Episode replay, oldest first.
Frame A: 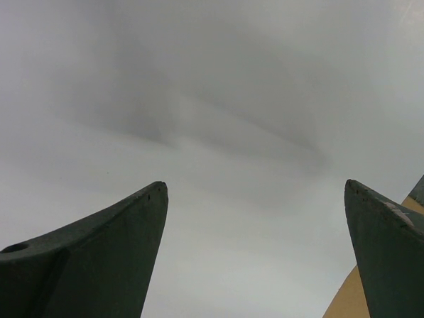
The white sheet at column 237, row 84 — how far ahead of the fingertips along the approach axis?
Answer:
Roughly 4.6cm.
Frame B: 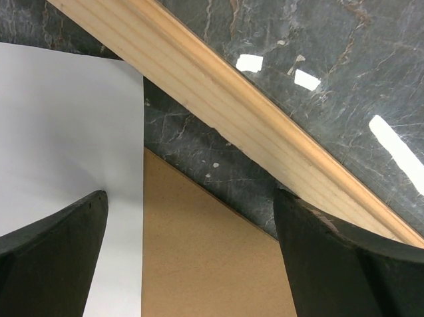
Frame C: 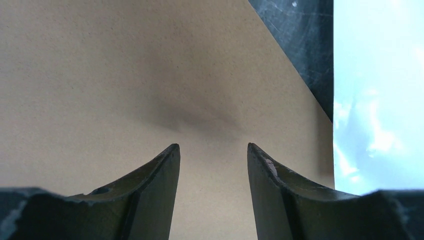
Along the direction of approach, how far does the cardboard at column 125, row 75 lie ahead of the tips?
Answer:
Roughly 3.2cm.
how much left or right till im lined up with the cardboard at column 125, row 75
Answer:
5.7cm left.
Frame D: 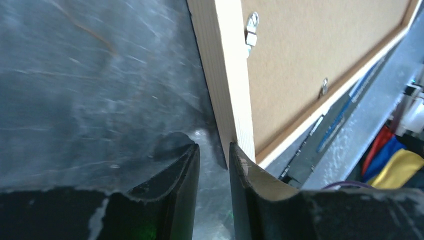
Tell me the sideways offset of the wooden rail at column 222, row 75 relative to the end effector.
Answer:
0.6cm right.
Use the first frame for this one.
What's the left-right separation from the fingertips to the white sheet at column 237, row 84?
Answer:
0.9cm left.
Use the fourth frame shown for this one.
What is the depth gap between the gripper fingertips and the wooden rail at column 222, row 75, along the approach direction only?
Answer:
Roughly 1.1cm.
